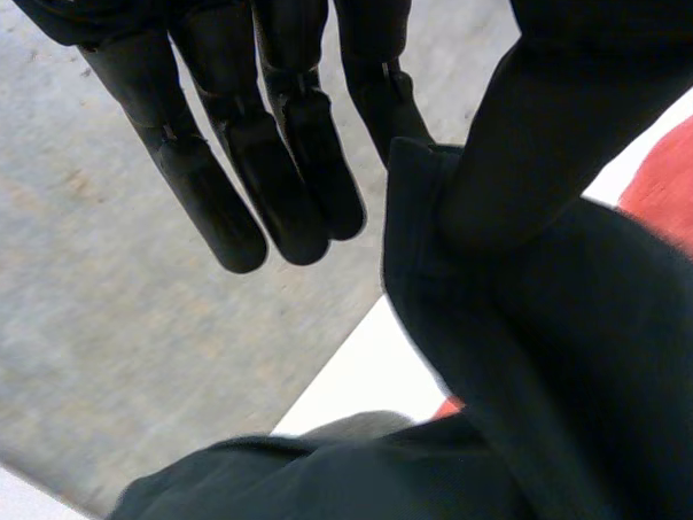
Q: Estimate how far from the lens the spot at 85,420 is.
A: Depth: 22.4 inches.
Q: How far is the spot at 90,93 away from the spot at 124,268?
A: Somewhere around 8.7 inches.
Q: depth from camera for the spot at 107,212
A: The depth is 22.6 inches.
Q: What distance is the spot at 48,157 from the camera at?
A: 21.8 inches, roughly.
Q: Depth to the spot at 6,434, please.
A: 21.4 inches from the camera.
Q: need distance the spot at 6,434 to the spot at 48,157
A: Somewhere around 13.3 inches.
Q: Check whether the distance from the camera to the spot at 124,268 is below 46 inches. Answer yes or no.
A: Yes.
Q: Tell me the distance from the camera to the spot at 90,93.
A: Close to 22.3 inches.
